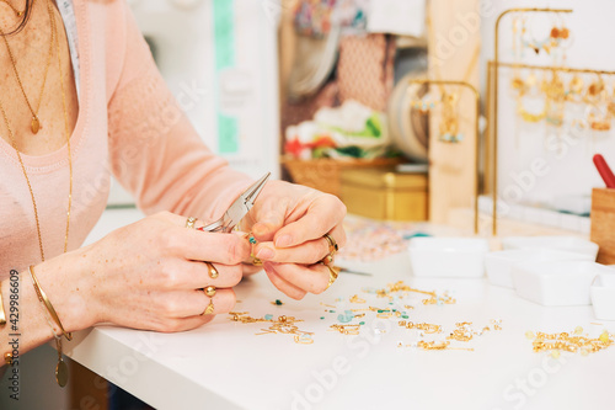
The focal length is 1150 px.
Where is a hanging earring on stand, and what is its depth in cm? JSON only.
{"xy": [531, 101], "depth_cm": 132.0}
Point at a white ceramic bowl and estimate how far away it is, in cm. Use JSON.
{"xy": [519, 256], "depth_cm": 104.9}
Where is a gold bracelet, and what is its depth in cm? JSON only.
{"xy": [48, 303], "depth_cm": 88.4}
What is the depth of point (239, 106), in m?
1.812
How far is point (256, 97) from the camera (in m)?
1.827
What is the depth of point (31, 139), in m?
0.999
